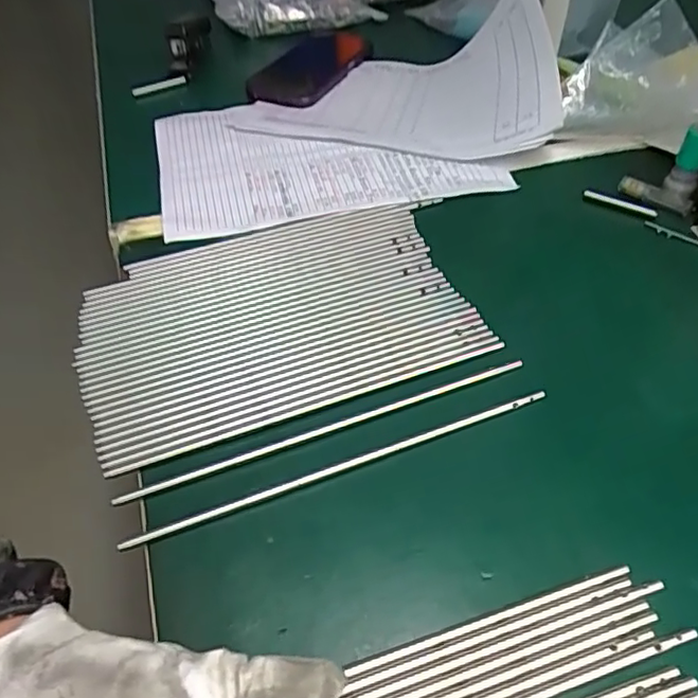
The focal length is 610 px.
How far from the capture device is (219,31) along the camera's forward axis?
780mm

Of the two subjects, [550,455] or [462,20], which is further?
[462,20]

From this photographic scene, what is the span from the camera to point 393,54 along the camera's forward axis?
769 mm

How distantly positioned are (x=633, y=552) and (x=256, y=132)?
478 mm

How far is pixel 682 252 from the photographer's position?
47.3cm

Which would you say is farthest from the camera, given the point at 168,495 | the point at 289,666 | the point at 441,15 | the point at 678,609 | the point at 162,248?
the point at 441,15

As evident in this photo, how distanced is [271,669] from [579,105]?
0.519m

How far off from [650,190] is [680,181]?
23mm

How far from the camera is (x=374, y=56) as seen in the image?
2.464 ft

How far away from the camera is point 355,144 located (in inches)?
22.25

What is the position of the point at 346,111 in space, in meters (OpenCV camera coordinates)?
(-0.001, -0.241, 0.641)

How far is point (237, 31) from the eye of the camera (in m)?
0.790

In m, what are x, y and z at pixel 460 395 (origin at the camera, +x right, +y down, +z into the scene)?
(0.070, 0.030, 0.381)

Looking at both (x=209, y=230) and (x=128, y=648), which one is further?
(x=209, y=230)

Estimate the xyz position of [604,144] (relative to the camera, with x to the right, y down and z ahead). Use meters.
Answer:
(0.233, -0.185, 0.566)

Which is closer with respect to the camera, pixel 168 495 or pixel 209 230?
pixel 168 495

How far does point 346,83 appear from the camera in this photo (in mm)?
693

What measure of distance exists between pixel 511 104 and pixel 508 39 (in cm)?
11.3

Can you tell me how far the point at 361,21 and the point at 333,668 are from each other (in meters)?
0.786

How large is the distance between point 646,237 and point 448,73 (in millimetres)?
333

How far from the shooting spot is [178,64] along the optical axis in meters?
0.705

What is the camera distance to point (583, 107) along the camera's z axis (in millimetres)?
555

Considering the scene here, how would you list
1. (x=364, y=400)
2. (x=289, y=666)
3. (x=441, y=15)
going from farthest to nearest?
(x=441, y=15)
(x=364, y=400)
(x=289, y=666)
